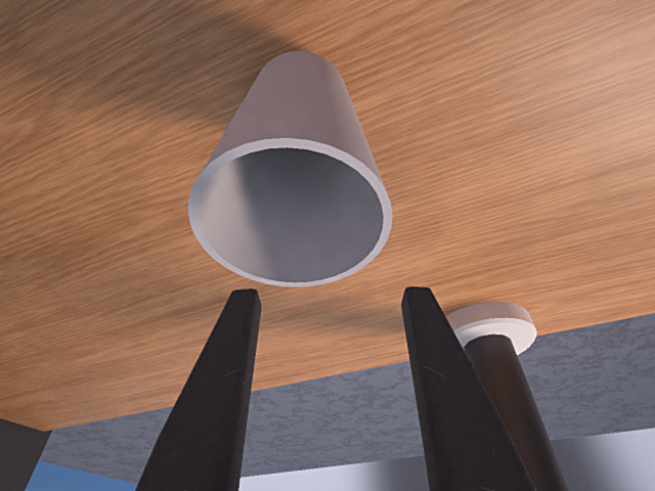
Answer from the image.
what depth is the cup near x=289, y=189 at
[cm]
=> 18.0
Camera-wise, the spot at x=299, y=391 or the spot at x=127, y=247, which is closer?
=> spot at x=127, y=247
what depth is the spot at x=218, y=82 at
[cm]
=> 18.3
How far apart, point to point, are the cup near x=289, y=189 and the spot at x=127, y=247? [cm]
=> 16.0
